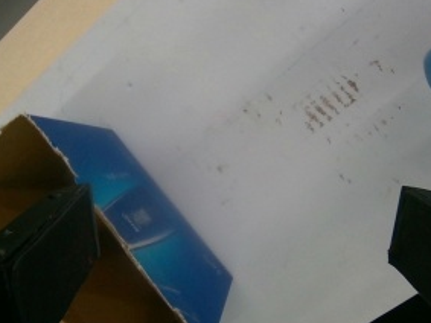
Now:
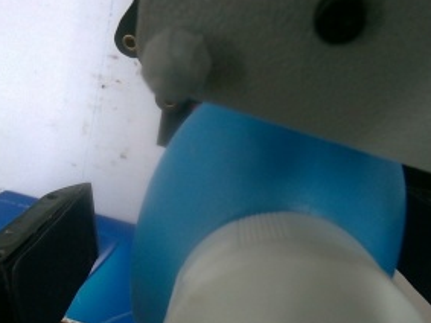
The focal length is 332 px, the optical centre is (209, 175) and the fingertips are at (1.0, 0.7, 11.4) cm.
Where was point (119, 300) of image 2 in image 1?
[171, 275]
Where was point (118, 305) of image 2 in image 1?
[170, 278]
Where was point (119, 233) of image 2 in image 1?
[177, 224]
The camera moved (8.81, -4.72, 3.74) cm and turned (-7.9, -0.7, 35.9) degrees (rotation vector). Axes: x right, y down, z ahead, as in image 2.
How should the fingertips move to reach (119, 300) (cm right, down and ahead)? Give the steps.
Match in image 1: (171, 275)
Lens distortion: small
Without the rotation = (171, 275) rotated by (7.9, 0.7, -35.9) degrees = (226, 231)
Disparity in x = 226 - 119 = 107 px
Pixels from centre = 226 - 209 = 17 px
Depth = (focal length × move right - pixels from centre × move ahead) / disparity = (332 × 8.81 - 17 × 3.74) / 107 = (2924.92 - 63.58) / 107 = 2861.34 / 107 = 26.7 cm
Right of the camera = (x - centre x) × depth / focal length = (119 - 209) × 26.7 / 332 = -7.2 cm
Down from the camera = (y - centre y) × depth / focal length = (300 - 175) × 26.7 / 332 = 10.1 cm
Offset = (right, down, depth) - fingertips = (-7.2, 10.1, 26.7) - (1.0, 0.7, 11.4) = (-8.2, 9.4, 15.3) cm
Between the fingers? no
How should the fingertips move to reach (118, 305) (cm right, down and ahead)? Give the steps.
Match in image 1: (170, 278)
Lens distortion: small
Without the rotation = (170, 278) rotated by (7.9, 0.7, -35.9) degrees = (227, 234)
Disparity in x = 227 - 118 = 109 px
Pixels from centre = 227 - 209 = 18 px
Depth = (focal length × move right - pixels from centre × move ahead) / disparity = (332 × 8.81 - 18 × 3.74) / 109 = (2924.92 - 67.32) / 109 = 2857.6 / 109 = 26.2 cm
Right of the camera = (x - centre x) × depth / focal length = (118 - 209) × 26.2 / 332 = -7.2 cm
Down from the camera = (y - centre y) × depth / focal length = (305 - 175) × 26.2 / 332 = 10.3 cm
Offset = (right, down, depth) - fingertips = (-7.2, 10.3, 26.2) - (1.0, 0.7, 11.4) = (-8.2, 9.6, 14.8) cm
Between the fingers? no
